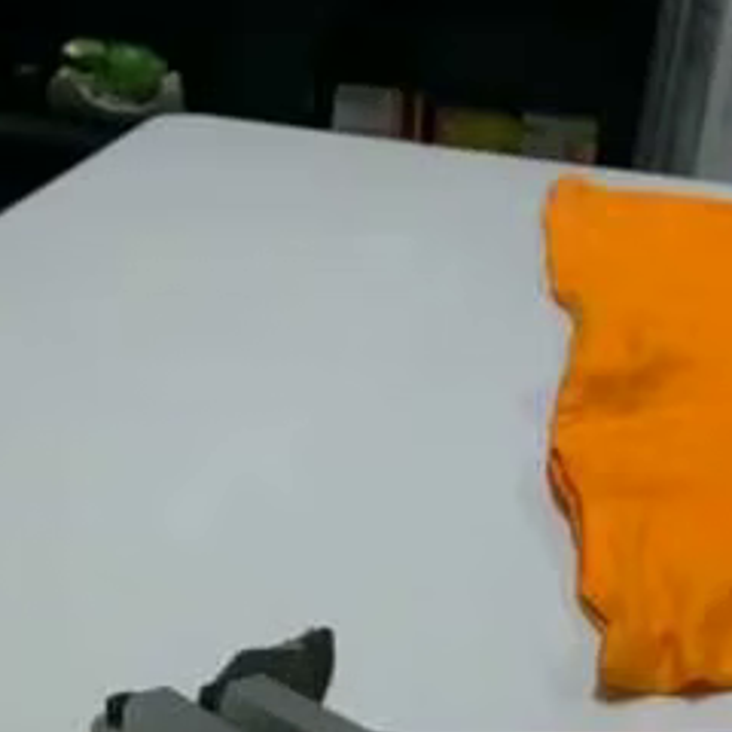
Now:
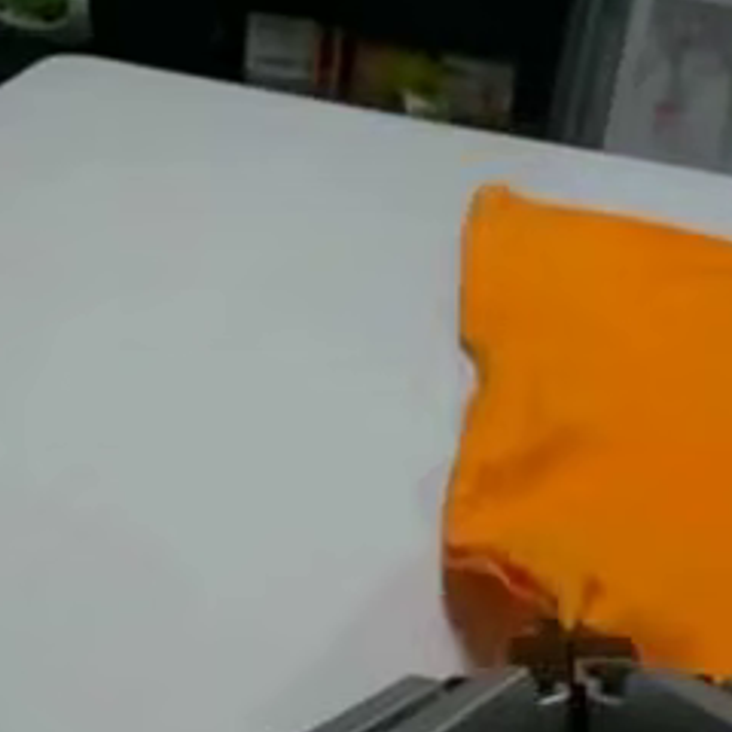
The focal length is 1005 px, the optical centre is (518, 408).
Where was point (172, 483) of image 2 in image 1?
[322, 538]
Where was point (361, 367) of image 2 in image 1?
[509, 407]
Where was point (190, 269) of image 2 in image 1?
[316, 314]
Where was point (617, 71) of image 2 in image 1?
[703, 118]
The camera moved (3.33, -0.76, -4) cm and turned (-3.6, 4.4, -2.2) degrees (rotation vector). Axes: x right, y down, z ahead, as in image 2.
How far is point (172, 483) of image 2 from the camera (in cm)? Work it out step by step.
Match in image 1: (322, 538)
Lens distortion: small
Corrected for the turn = (322, 538) rotated by (3.6, -4.4, 2.2) degrees = (238, 467)
Shift in x = 238 − 172 = 66 px
Pixels from centre = 238 − 518 = -280 px
Depth = (focal length × move right − pixels from centre × move ahead) ÷ shift = (1005 × 3.33 − (-280) × (-4)) ÷ 66 = (3346.65 − 1120) ÷ 66 = 2226.65 ÷ 66 = 33.7 cm
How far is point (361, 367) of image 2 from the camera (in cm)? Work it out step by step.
Match in image 1: (509, 407)
Lens distortion: small
Corrected for the turn = (509, 407) rotated by (3.6, -4.4, 2.2) degrees = (433, 342)
Shift in x = 433 − 361 = 72 px
Pixels from centre = 433 − 518 = -85 px
Depth = (focal length × move right − pixels from centre × move ahead) ÷ shift = (1005 × 3.33 − (-85) × (-4)) ÷ 72 = (3346.65 − 340) ÷ 72 = 3006.65 ÷ 72 = 41.8 cm
